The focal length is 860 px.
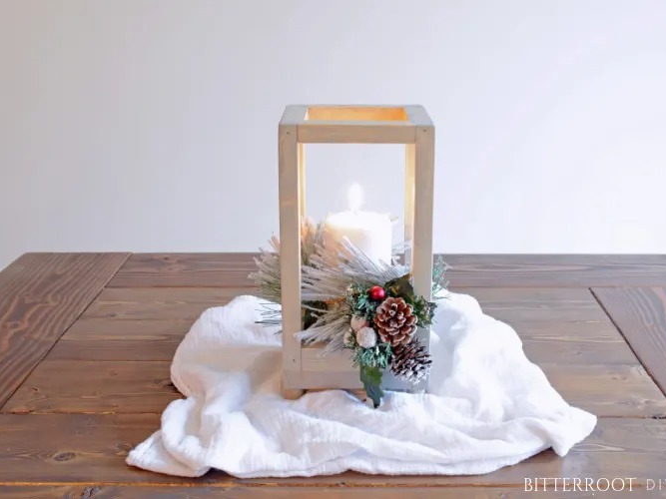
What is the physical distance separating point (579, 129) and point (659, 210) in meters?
0.37

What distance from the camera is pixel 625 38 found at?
2.43 m

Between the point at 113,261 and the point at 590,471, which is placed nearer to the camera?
the point at 590,471

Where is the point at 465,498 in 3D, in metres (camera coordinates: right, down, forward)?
(0.12, 0.22, 0.77)

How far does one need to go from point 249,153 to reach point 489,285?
127 centimetres

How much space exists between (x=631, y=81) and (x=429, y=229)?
1799mm

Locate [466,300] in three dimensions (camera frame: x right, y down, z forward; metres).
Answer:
(0.19, 0.07, 1.23)

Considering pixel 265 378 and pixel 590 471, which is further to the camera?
pixel 265 378

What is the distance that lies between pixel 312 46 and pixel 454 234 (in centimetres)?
70

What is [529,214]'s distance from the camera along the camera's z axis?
8.46ft

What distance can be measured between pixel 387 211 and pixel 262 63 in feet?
1.82

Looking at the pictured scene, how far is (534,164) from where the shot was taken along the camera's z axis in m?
2.53

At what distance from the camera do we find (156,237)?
8.50ft

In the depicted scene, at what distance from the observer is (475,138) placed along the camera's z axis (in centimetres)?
249

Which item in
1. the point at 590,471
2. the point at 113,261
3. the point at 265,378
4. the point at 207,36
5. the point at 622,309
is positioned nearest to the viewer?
the point at 590,471

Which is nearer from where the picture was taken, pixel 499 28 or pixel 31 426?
pixel 31 426

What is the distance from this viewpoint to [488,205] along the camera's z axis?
2559mm

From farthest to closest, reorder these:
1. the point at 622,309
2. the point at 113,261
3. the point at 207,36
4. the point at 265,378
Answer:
the point at 207,36
the point at 113,261
the point at 622,309
the point at 265,378

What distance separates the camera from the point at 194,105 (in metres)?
2.45

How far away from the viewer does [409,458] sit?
2.73 ft

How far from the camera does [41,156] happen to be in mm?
2527

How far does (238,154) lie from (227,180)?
9cm

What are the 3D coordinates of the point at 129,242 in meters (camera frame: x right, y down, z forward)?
(-0.61, -0.02, 2.59)
